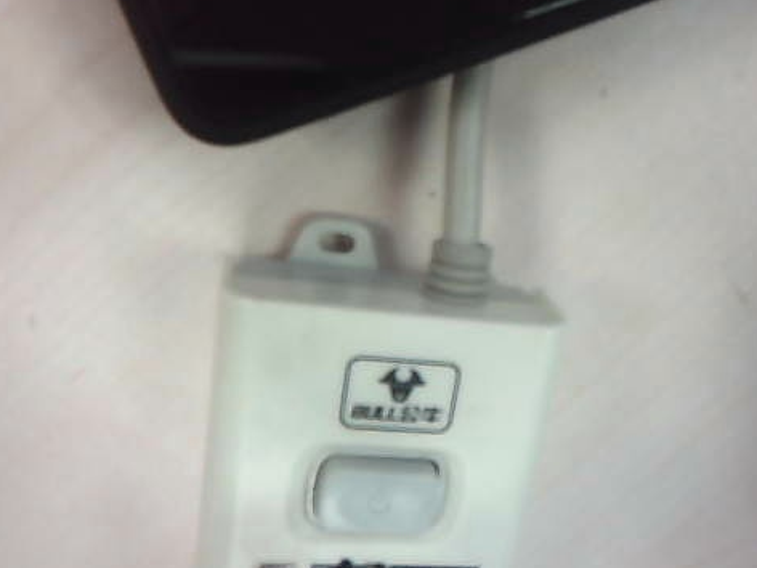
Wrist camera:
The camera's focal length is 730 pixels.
how long the button in real life
(in cm) Digits only. 2.3
Work out how far the button is from the camera's viewpoint. (in cm) Digits only. 12.1
